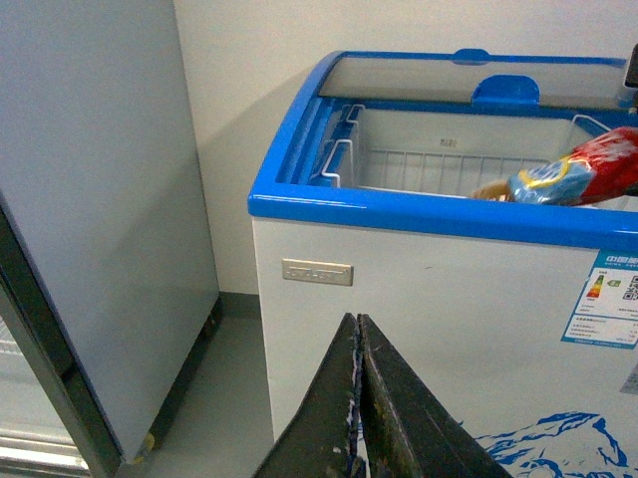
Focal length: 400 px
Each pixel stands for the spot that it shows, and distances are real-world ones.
Query: Report the point-to-point distance between point <505, 357> and point <291, 327>.
Result: 22.7 centimetres
Query: How far away from the viewer does point <91, 435> sit?
Result: 68.5 centimetres
Query: Is point <78, 308> nearer to the camera than point <291, 327>, or the other way round?
Result: point <291, 327>
Query: Find which of point <69, 358> and point <334, 420> lies farther from the camera.
Result: point <69, 358>
